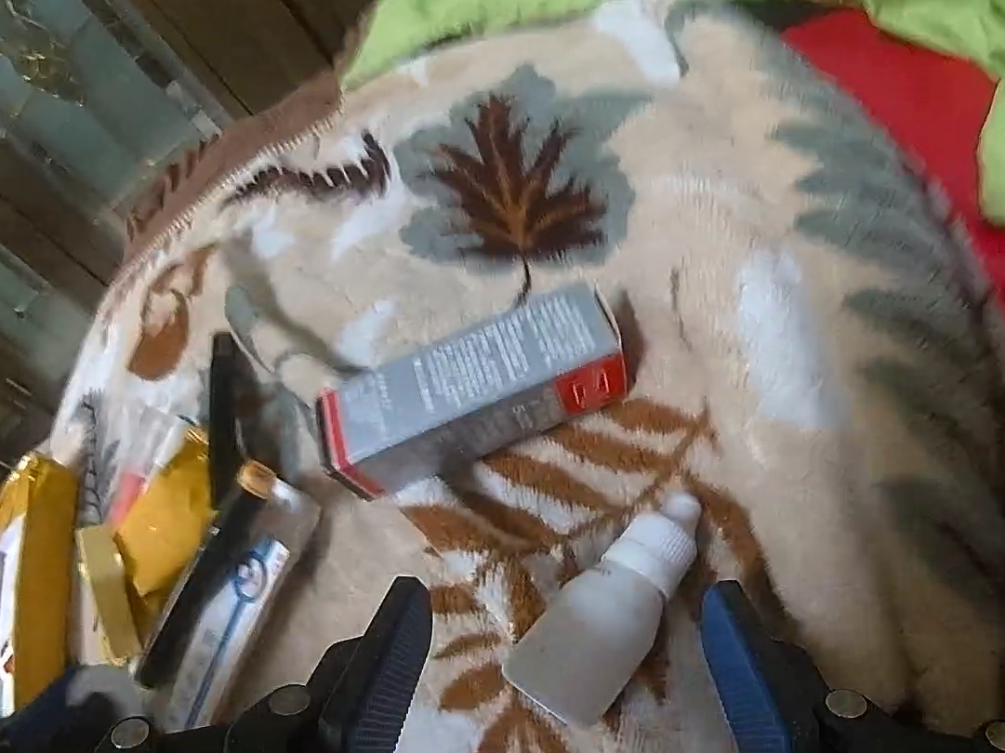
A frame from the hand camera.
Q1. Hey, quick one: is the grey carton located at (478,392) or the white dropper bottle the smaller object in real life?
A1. the white dropper bottle

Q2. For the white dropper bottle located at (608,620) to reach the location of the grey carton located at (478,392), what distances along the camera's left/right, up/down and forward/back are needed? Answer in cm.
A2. left 3.4 cm, then up 5.4 cm, then forward 3.1 cm

